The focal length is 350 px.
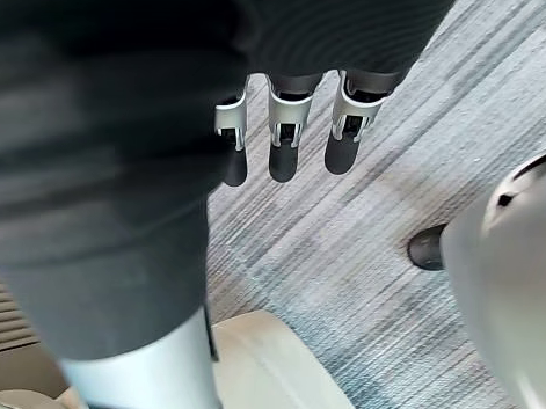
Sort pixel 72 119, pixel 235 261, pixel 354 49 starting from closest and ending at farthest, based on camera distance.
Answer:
1. pixel 72 119
2. pixel 354 49
3. pixel 235 261

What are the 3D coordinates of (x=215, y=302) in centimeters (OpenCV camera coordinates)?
(-10.6, 18.0, 63.3)

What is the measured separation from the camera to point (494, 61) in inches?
20.82

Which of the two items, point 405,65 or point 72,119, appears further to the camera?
point 405,65

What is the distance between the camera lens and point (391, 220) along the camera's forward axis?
557mm

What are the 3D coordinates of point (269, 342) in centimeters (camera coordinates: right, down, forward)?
(-0.5, 17.6, 44.7)

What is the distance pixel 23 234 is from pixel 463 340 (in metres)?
0.60

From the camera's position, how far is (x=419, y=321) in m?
0.54

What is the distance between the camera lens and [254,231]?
2.033 feet

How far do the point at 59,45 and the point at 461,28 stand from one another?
639 mm

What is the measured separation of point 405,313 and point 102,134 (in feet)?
1.88

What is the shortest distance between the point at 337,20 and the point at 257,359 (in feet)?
1.23

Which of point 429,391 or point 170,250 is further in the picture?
point 429,391

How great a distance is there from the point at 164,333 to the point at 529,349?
16.5 cm

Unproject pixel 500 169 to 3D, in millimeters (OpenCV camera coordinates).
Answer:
(322, -49, 518)

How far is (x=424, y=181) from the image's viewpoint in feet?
1.79

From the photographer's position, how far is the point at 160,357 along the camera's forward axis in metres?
0.07

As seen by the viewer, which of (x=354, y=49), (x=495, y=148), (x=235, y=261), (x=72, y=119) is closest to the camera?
(x=72, y=119)

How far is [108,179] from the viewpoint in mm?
52

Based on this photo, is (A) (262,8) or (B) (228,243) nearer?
(A) (262,8)

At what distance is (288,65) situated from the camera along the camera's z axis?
0.08 m

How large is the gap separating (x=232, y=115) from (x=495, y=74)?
537mm

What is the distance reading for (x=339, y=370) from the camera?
569 mm
